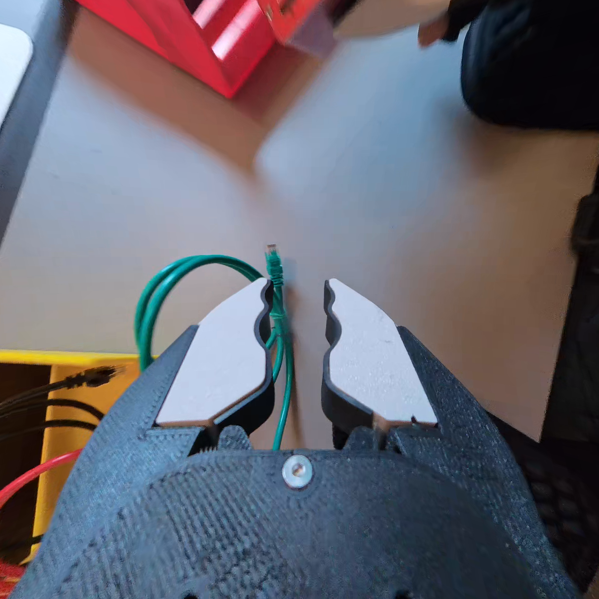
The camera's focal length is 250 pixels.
**How far into the scene is the surface at [417, 207], counting from the camera? I need it in mm. Reply in plain English.**
I'd estimate 238 millimetres.

**Could you estimate how far the surface at [387, 415] is from the camera? I need it in mm. Reply in plain English.**
64 millimetres or so.

**which one is more distant the surface at [477, 56] or the surface at [2, 309]
Reply in plain English.**
The surface at [2, 309] is further away.

**How far off is the surface at [287, 216] from whoever took this picture? I need it in mm. Reply in plain English.**
Its depth is about 249 millimetres.

**what is distance of the surface at [509, 164] to the camera
I need it in mm. Reply in plain English.**
It's 233 millimetres away.

**The surface at [2, 309] to the surface at [14, 455], how far? I need it in mm. Reply in plain English.**
~149 millimetres

